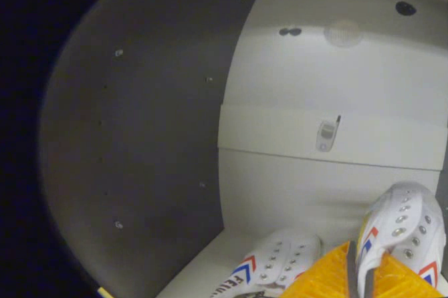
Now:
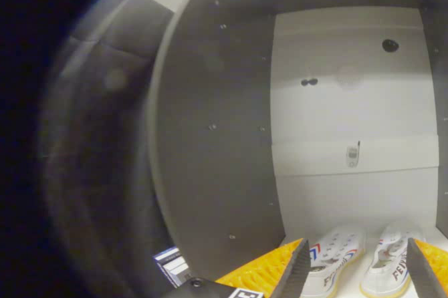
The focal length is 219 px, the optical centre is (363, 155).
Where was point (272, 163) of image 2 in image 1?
[217, 132]
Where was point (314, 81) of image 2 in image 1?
[296, 32]
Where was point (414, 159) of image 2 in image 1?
[409, 154]
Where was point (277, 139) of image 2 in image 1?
[231, 101]
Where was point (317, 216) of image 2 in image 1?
[264, 212]
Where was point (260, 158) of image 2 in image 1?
[197, 121]
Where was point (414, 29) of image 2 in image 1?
out of view
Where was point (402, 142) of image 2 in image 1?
[398, 128]
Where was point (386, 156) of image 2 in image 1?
[372, 143]
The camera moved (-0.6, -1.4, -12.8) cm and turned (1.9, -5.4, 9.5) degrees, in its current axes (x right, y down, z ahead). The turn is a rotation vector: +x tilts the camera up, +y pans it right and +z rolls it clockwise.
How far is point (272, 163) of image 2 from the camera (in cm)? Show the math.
Match in image 1: (217, 132)
Lens distortion: too large to triangulate
Estimated depth ~ 41.3 cm
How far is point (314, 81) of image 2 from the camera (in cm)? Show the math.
Match in image 1: (296, 32)
Lens distortion: too large to triangulate
Estimated depth ~ 41.6 cm
